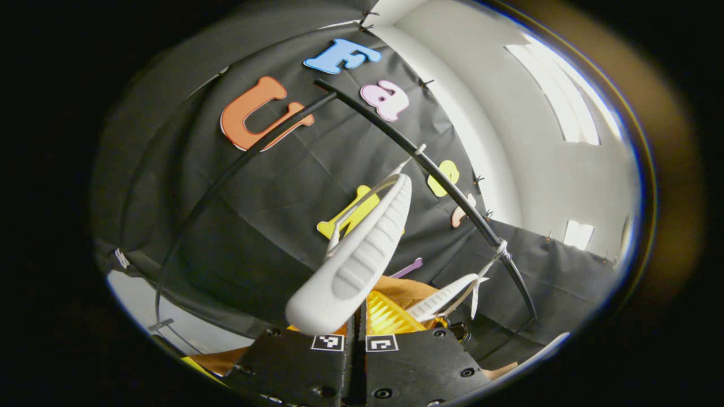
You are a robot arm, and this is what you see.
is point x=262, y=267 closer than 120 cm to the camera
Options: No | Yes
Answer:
Yes
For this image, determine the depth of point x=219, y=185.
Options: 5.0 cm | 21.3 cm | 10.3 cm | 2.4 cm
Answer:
21.3 cm
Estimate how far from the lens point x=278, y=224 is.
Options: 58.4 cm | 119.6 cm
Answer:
58.4 cm
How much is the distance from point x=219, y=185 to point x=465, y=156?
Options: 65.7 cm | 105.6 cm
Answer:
105.6 cm
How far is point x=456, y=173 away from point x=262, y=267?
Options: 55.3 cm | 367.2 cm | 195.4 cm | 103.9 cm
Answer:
103.9 cm
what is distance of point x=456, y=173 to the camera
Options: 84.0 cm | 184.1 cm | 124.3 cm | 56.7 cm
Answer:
84.0 cm
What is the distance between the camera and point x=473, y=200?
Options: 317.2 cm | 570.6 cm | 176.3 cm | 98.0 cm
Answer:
98.0 cm
